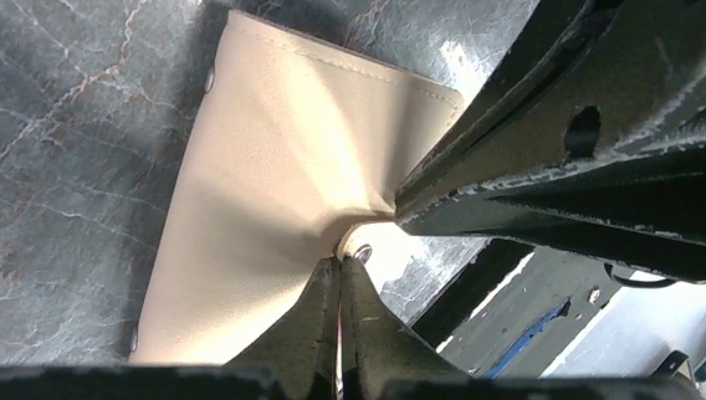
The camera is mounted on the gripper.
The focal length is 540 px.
**Next: pixel column 474, row 75 or pixel column 233, row 224, which is closer to the camera? Answer in JSON.**
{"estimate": "pixel column 233, row 224"}

**I'd like the distance from the camera to pixel column 321, row 196. Give it in m. Answer in JSON.**
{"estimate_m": 0.140}

**If you stretched a string from pixel column 321, row 196 straight to pixel column 369, row 372, how long would it be? Give it in m. Answer in JSON.**
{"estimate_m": 0.071}

